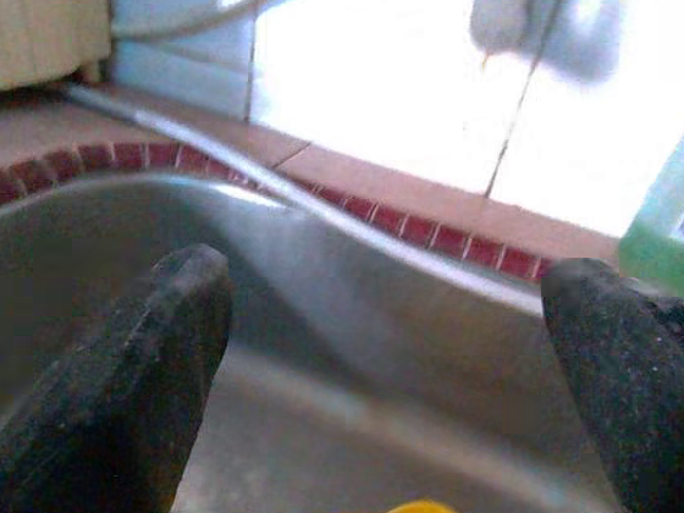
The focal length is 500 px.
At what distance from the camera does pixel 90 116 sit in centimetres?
32.7

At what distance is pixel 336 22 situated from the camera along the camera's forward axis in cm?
32.4

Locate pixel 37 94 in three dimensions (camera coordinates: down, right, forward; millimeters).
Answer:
(-113, -213, 338)

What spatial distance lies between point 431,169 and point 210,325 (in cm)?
28.5

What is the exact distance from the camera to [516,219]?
1.050 feet

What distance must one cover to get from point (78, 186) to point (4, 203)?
0.137ft

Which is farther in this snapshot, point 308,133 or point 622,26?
point 308,133

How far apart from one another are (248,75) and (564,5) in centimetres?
21.4

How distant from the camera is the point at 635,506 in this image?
0.07 metres

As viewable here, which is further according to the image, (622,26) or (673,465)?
(622,26)

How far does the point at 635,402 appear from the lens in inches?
2.68

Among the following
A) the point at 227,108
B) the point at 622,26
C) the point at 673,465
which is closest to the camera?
the point at 673,465

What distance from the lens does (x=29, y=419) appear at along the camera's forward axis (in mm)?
56

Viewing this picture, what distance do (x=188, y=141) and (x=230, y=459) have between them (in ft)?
0.67

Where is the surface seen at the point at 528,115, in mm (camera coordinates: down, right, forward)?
(-92, 121, 313)

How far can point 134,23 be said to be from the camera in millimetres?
363

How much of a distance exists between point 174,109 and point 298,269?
167mm

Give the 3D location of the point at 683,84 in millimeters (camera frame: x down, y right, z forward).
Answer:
(-100, 200, 281)

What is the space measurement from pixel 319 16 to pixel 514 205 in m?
0.18

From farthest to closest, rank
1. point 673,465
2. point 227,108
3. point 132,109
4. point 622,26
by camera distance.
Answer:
point 227,108 > point 132,109 > point 622,26 > point 673,465

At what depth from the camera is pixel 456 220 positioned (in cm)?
30.3

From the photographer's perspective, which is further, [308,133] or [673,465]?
[308,133]

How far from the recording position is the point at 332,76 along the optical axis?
0.34m
